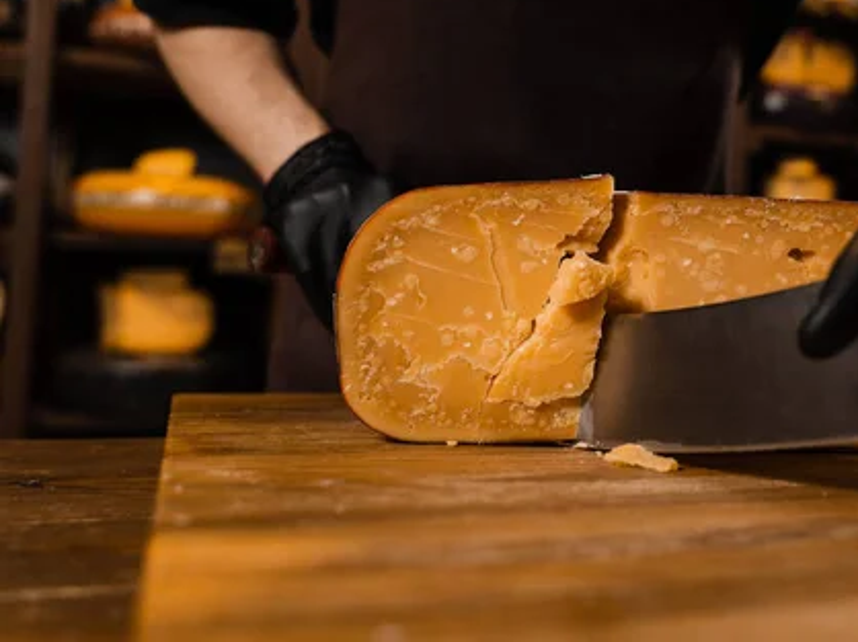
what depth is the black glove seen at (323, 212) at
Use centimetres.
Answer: 82.4
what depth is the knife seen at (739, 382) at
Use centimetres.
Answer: 67.7
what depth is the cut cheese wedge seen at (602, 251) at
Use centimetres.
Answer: 75.3
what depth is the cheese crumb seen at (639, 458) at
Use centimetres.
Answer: 67.2
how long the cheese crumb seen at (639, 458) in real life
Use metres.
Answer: 0.031
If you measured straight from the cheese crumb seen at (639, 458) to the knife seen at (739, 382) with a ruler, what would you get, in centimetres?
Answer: 5.3
